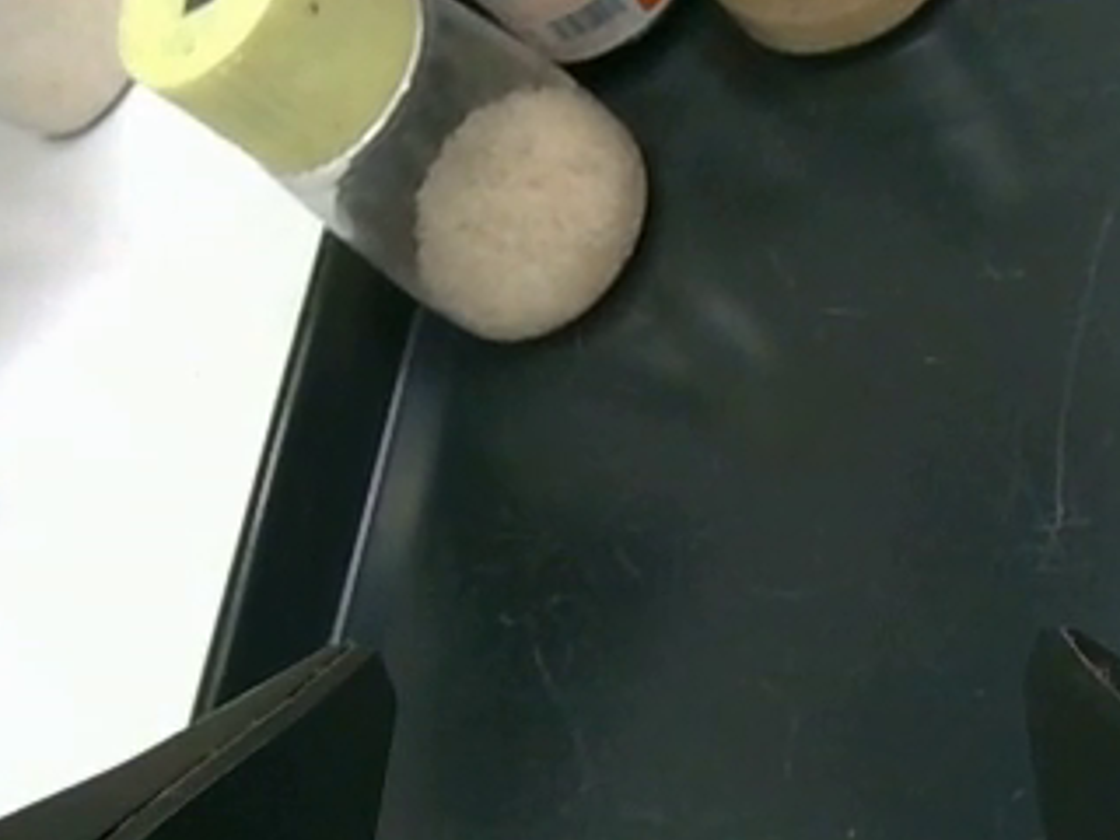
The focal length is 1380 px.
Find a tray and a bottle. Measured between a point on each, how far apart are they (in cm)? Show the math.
Tray: pixel (960, 365), depth ≈ 27.4 cm
Bottle: pixel (432, 138), depth ≈ 27.6 cm
Gap across the image ≈ 11.5 cm
Depth gap = 27.6 - 27.4 = 0.2 cm
Distance = sqrt(gap across the image^2 + depth gap^2) = sqrt(11.5^2 + 0.2^2) = 11.5 cm
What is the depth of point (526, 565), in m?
0.312
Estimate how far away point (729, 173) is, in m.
0.317
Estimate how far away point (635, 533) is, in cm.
30.0
